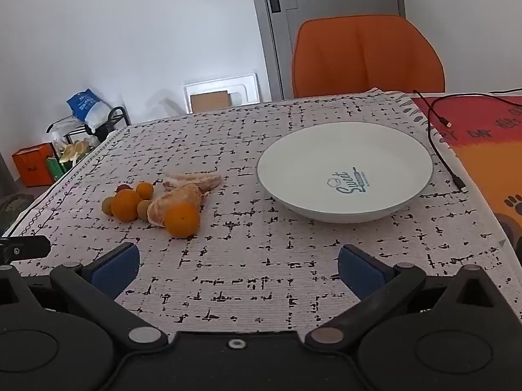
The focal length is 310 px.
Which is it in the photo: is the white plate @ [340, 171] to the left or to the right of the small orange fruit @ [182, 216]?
right
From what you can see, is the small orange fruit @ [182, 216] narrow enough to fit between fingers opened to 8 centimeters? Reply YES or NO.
YES.
